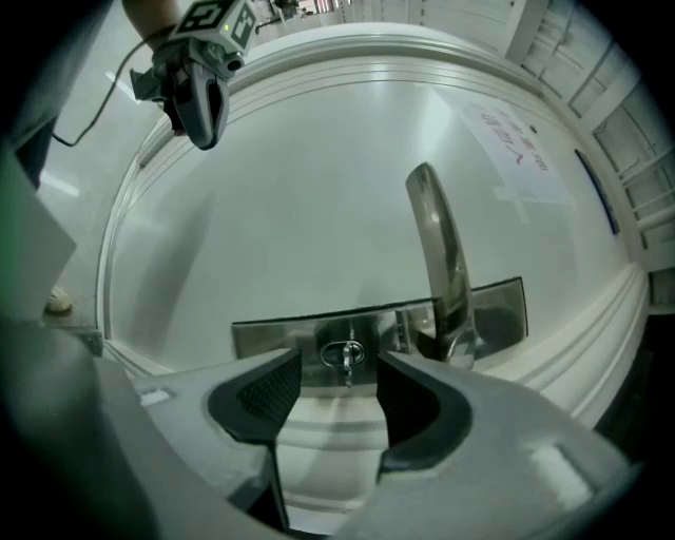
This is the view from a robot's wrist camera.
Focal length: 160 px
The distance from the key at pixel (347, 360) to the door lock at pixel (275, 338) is 7.5 cm.
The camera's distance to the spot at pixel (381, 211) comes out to 16.1 cm.
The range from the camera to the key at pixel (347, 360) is 13.2 cm.
